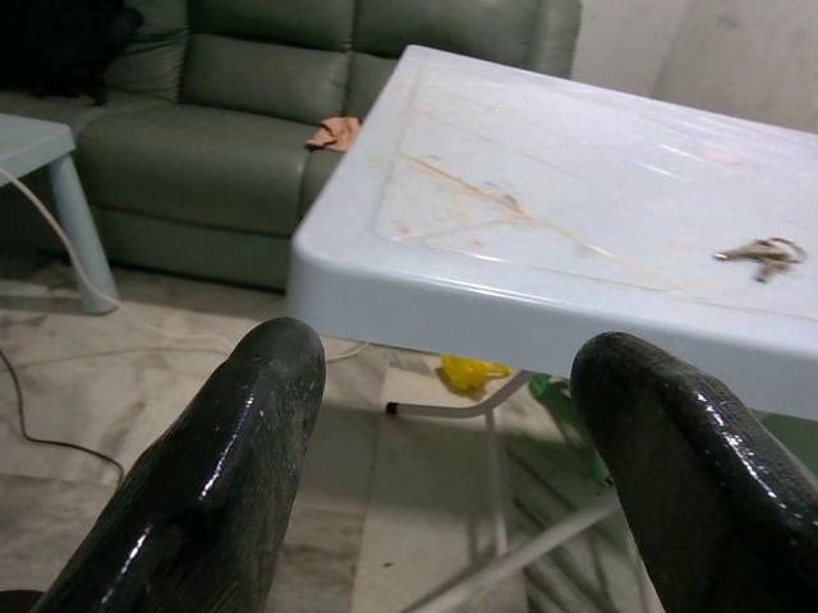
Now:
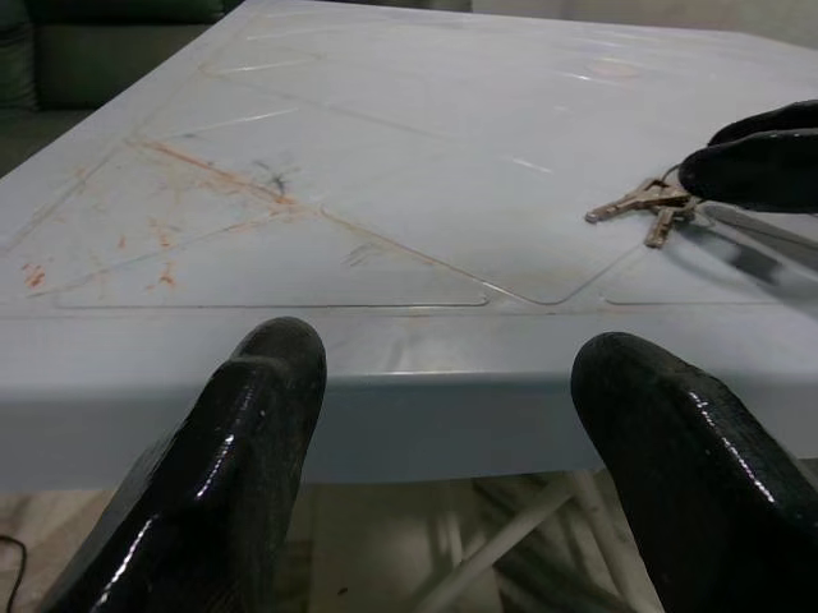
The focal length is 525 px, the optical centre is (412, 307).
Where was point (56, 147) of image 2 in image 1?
[356, 151]
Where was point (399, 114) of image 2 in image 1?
[568, 165]
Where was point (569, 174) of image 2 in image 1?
[699, 227]
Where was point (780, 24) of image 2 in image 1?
out of view
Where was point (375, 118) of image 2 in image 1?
[551, 165]
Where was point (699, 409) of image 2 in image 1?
on the gripper
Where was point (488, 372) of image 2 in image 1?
[675, 322]
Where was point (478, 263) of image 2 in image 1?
[653, 269]
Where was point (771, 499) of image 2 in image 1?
on the gripper
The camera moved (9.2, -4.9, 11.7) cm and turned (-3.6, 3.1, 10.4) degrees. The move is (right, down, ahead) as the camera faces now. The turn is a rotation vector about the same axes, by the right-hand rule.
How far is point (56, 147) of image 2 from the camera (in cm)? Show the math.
Same point in image 1: (356, 151)
Lens distortion: small
Corrected for the turn = (356, 151) rotated by (3.6, -3.1, -10.4) degrees = (295, 129)
Disparity in x = 295 - 56 = 239 px
Pixels from centre = 295 - 412 = -117 px
Depth = (focal length * move right - pixels from centre * move ahead) / disparity = (525 * 9.2 - (-117) * 11.7) / 239 = (4830 - (-1368.9)) / 239 = 6198.9 / 239 = 25.9 cm
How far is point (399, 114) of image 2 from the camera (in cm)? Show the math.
Same point in image 1: (568, 165)
Lens distortion: small
Corrected for the turn = (568, 165) rotated by (3.6, -3.1, -10.4) degrees = (509, 108)
Disparity in x = 509 - 399 = 110 px
Pixels from centre = 509 - 412 = 97 px
Depth = (focal length * move right - pixels from centre * move ahead) / disparity = (525 * 9.2 - 97 * 11.7) / 110 = (4830 - 1134.9) / 110 = 3695.1 / 110 = 33.6 cm
